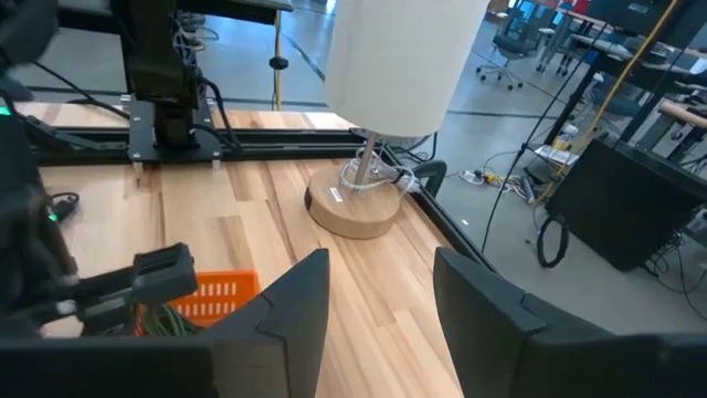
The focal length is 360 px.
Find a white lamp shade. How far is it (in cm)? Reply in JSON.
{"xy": [403, 39], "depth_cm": 34.9}
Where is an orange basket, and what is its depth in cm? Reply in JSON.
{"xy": [229, 287], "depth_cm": 34.7}
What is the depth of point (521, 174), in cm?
283.6
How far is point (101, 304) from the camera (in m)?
0.208
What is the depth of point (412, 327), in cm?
41.3
